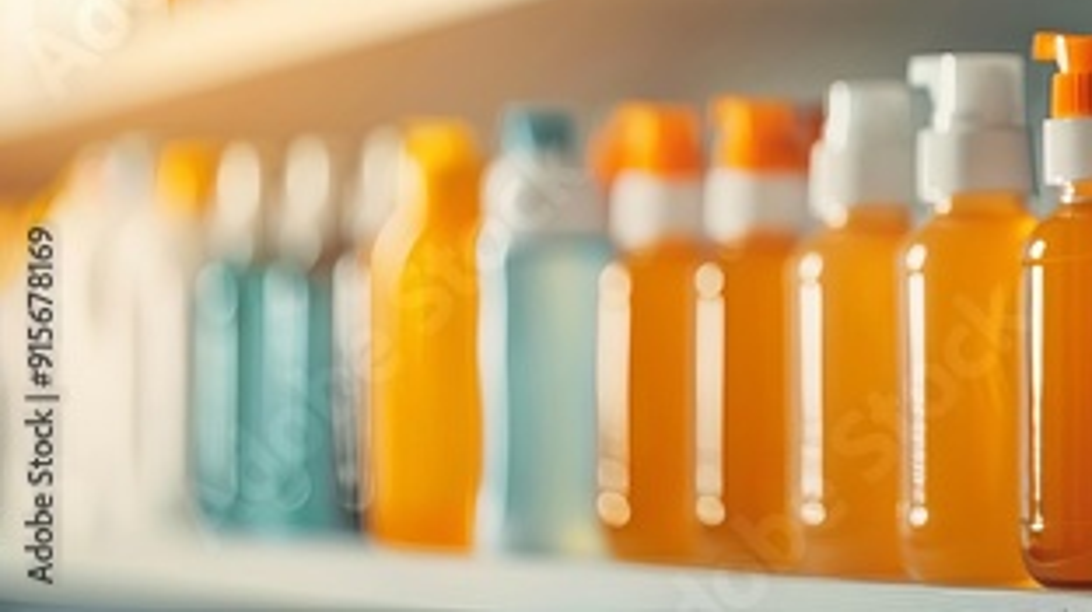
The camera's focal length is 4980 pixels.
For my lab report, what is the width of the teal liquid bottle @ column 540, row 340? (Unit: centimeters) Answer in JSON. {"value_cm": 4.4}
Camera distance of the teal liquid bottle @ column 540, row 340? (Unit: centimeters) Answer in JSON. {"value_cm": 193.4}
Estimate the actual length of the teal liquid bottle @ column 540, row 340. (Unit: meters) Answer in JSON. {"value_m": 0.171}
